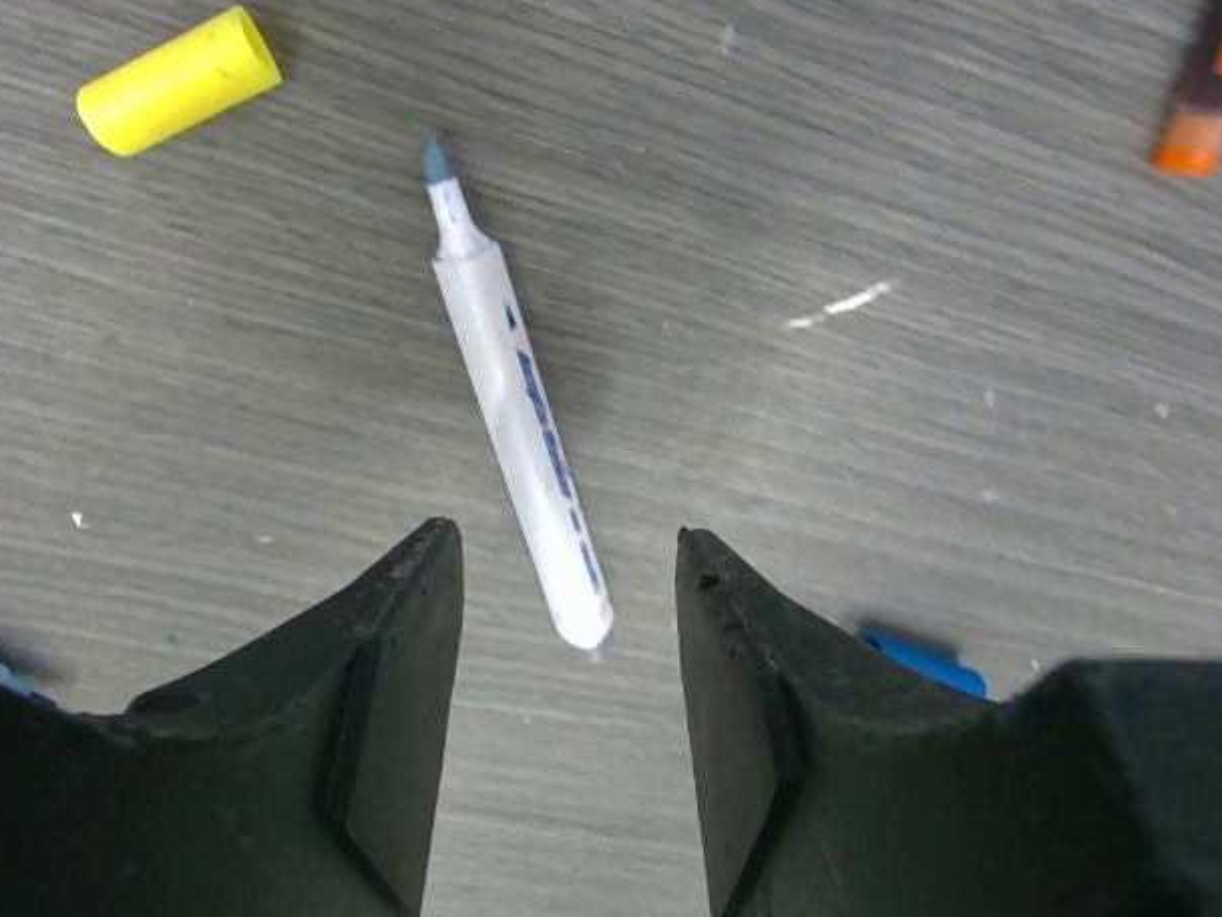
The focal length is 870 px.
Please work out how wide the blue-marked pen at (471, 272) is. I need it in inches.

0.5 in.

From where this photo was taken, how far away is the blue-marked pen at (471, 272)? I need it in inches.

6.1 in.

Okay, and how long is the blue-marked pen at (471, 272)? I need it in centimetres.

10.8 cm.

